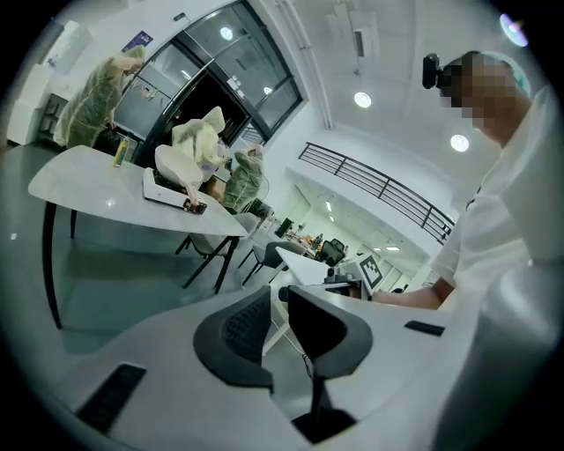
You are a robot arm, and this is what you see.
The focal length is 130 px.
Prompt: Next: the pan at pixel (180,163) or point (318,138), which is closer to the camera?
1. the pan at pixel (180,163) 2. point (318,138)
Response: 1

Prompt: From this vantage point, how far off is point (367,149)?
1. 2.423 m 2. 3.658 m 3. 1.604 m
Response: 2

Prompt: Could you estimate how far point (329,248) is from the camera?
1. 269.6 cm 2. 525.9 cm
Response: 1

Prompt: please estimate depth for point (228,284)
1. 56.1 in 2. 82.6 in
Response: 1

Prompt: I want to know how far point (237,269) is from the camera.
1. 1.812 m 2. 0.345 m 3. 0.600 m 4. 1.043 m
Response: 1

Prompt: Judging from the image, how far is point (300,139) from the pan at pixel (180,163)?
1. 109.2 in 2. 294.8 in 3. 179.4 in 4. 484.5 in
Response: 3

